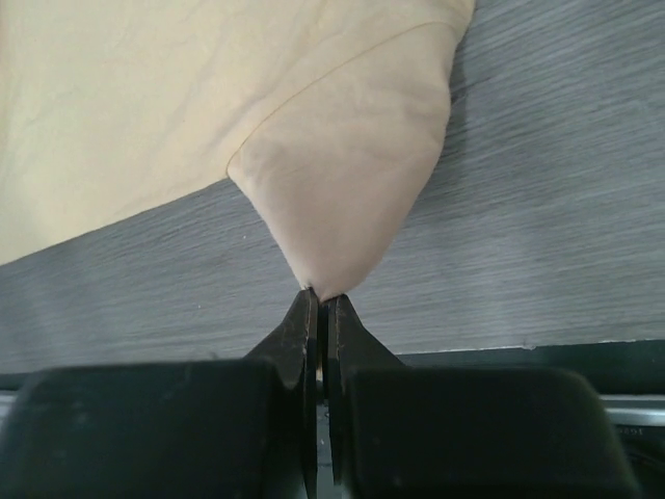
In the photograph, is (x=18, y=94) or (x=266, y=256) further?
(x=18, y=94)

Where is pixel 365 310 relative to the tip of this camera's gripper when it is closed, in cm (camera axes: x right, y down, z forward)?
(2.4, 2.5, 13.4)

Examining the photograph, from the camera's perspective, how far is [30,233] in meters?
0.448

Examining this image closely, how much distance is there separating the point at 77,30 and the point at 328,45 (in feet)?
0.737

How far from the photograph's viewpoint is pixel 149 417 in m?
0.031

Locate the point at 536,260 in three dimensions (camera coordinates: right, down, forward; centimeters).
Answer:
(11.1, 0.6, 22.2)

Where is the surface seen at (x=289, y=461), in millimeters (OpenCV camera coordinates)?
(-6, 30, 57)

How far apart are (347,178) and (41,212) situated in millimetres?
376

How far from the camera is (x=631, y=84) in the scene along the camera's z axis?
0.590 feet

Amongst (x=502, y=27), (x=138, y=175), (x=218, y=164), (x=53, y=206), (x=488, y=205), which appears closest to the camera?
(x=502, y=27)

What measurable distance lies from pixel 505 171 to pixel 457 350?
0.117m

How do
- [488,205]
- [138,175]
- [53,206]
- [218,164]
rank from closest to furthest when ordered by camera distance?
[488,205], [218,164], [138,175], [53,206]

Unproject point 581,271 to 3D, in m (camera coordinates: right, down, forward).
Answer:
(0.131, 0.012, 0.214)

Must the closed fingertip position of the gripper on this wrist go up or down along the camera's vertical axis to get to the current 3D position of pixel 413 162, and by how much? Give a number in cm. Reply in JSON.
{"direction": "up", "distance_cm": 6.2}

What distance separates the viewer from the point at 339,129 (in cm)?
23.0

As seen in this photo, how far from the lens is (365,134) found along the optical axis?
8.73 inches

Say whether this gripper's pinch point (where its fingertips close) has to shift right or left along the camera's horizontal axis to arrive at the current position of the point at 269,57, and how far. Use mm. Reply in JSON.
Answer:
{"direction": "left", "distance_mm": 36}

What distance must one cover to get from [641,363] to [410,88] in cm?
20.3

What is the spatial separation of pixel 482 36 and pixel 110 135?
0.951 feet

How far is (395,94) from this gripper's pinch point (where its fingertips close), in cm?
12.3

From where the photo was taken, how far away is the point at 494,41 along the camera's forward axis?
197 millimetres

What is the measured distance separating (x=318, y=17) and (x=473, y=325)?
7.97 inches

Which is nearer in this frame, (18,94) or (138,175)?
(138,175)

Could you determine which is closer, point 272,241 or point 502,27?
point 502,27

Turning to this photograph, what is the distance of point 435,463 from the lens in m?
0.029

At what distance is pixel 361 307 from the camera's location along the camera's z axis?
11.16 inches

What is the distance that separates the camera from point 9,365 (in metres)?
0.600
